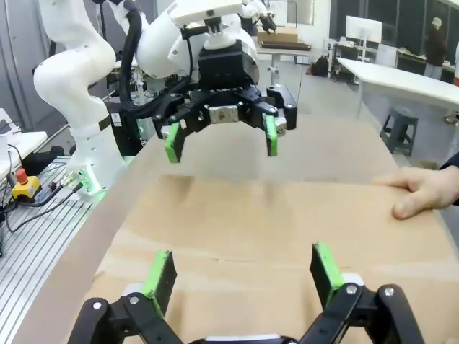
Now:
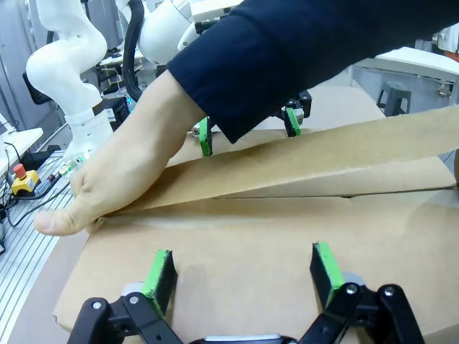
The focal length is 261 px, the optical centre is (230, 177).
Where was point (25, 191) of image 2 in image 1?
[25, 196]
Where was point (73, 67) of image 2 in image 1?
[80, 79]
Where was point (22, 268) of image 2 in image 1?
[18, 276]
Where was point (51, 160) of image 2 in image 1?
[53, 166]
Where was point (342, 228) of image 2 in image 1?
hidden
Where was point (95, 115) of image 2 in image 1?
[101, 129]
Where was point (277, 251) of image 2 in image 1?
[271, 320]
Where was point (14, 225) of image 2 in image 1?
[12, 230]
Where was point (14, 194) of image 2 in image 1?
[14, 198]
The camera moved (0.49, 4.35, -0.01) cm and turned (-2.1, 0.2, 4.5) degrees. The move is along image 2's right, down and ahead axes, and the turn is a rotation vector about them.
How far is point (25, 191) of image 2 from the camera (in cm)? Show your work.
In image 1: (25, 196)
Lens distortion: too large to triangulate
Depth ≈ 63.9 cm
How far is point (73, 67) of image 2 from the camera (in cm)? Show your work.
In image 1: (80, 79)
Lens distortion: too large to triangulate
Depth ≈ 49.7 cm
